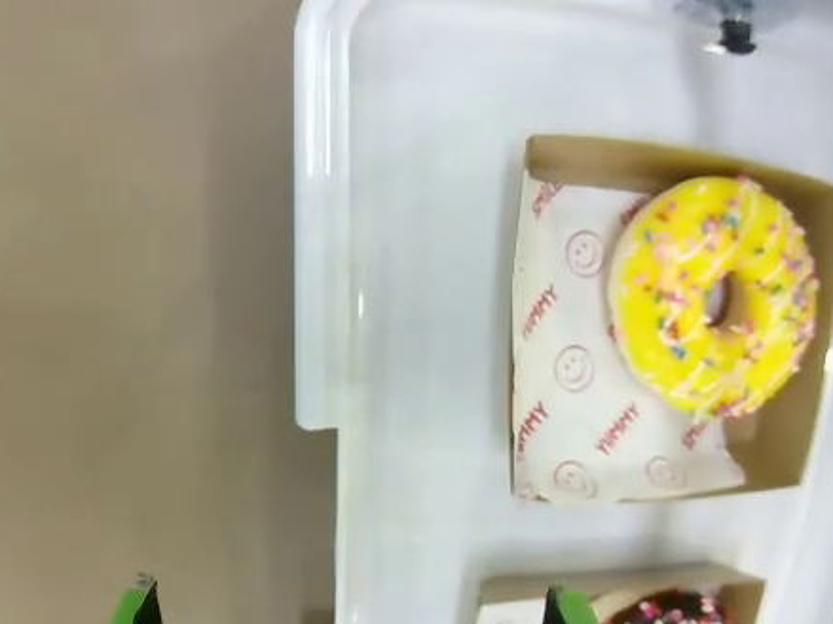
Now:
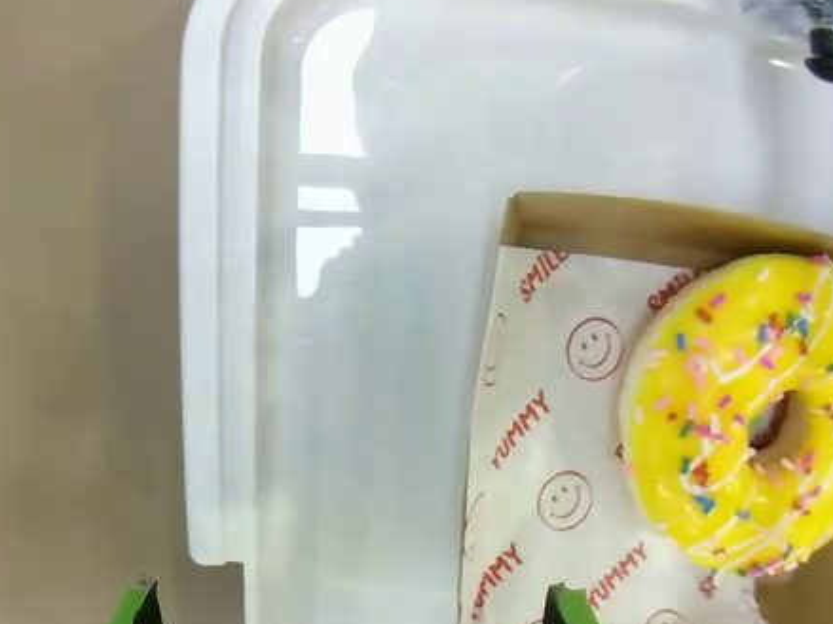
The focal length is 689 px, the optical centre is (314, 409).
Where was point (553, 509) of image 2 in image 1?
[566, 375]
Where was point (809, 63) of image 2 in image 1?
[720, 44]
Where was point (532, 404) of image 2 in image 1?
[545, 294]
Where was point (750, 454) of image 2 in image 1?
[706, 320]
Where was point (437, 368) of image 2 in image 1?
[475, 271]
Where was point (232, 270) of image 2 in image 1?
[334, 196]
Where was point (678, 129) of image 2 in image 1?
[633, 96]
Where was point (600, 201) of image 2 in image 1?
[586, 141]
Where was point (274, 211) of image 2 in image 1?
[357, 158]
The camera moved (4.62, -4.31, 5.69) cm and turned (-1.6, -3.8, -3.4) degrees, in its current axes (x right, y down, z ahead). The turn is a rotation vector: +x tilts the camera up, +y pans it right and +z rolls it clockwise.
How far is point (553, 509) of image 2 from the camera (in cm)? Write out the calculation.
Same point in image 1: (566, 375)
Lens distortion: too large to triangulate
Depth by eye: about 19.4 cm
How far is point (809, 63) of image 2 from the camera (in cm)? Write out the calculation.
Same point in image 1: (720, 44)
Lens distortion: too large to triangulate
Depth by eye: about 11.5 cm
